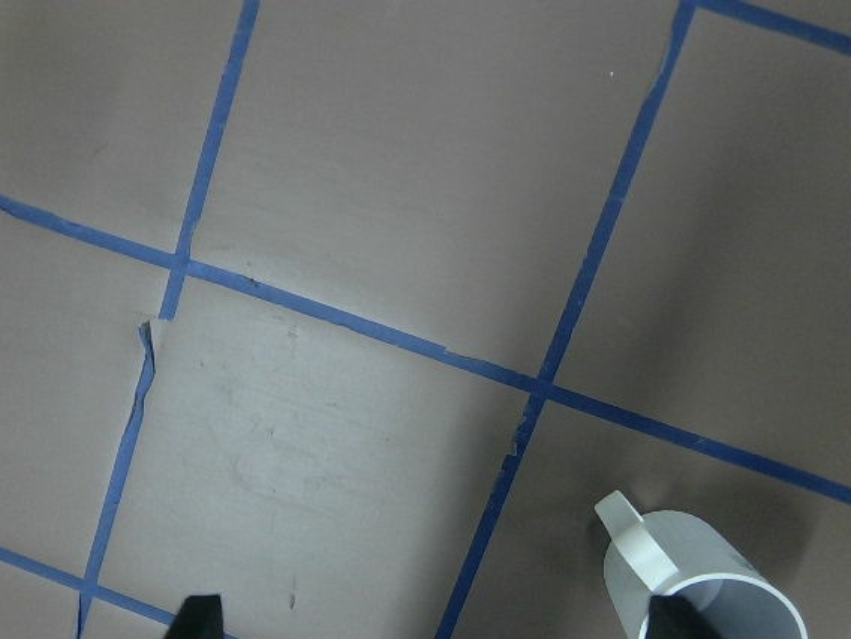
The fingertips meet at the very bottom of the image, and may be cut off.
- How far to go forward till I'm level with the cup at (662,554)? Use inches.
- 7.6 inches.
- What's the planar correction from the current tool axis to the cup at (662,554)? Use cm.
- 13.4 centimetres right, then 6.3 centimetres down.
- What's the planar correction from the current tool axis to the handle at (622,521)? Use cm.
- 12.3 centimetres right, then 5.6 centimetres down.
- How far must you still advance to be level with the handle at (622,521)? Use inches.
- 8.8 inches.
